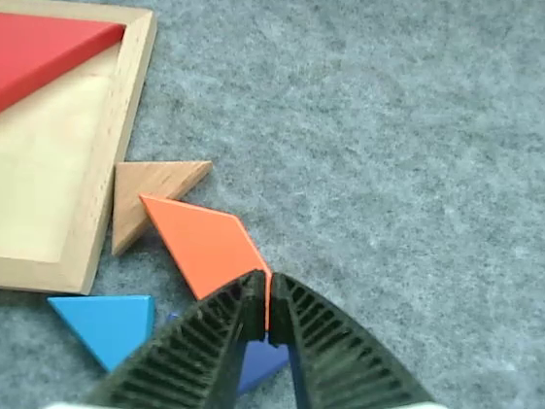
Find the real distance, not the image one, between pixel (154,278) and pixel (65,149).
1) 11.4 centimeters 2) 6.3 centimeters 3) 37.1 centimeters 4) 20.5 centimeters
2
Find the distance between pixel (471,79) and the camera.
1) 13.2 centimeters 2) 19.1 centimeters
2
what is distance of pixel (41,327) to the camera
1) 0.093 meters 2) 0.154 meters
2
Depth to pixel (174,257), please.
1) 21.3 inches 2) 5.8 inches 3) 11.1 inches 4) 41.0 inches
2
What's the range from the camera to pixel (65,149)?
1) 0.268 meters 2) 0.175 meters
2
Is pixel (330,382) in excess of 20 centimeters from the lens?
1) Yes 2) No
2
